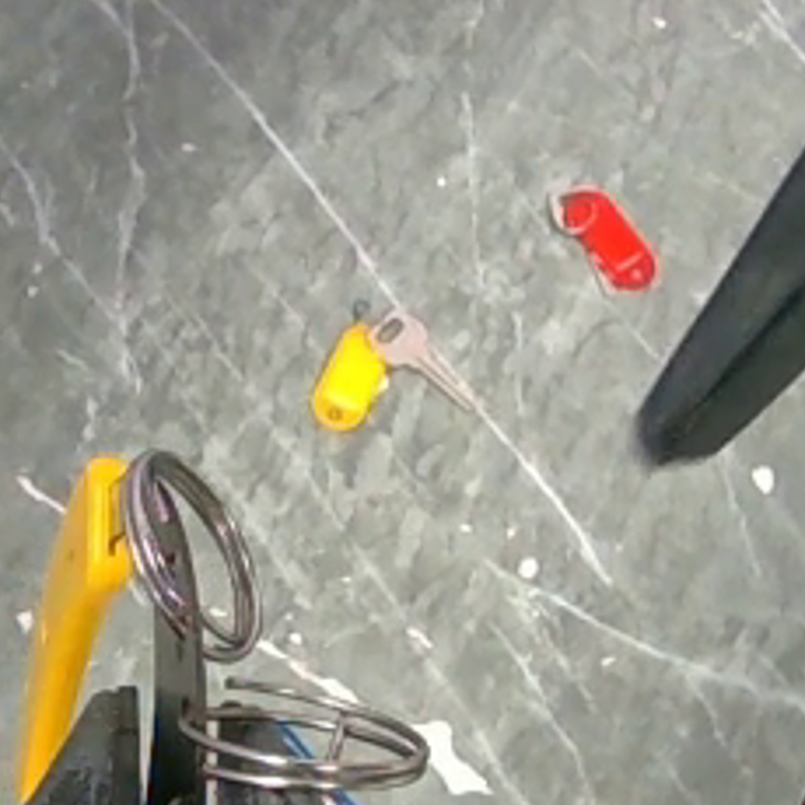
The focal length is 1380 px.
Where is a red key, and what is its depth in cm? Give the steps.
Pixel: (589, 215)
Endpoints: (568, 193), (648, 285)
Apparent size = sqrt((648 - 568)**2 + (285 - 193)**2) = 122 px
True size ~ 5.2 cm
Distance from the camera = focal length * true size / apparent size = 1380 * 5.2 / 122 = 58.8 cm
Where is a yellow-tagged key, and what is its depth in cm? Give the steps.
Pixel: (355, 376)
Endpoints: (329, 428), (373, 340)
Apparent size = sqrt((373 - 329)**2 + (428 - 340)**2) = 98 px
True size ~ 4.1 cm
Distance from the camera = focal length * true size / apparent size = 1380 * 4.1 / 98 = 57.7 cm
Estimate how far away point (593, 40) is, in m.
0.609
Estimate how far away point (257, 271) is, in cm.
56.7
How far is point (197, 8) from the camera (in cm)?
60.2
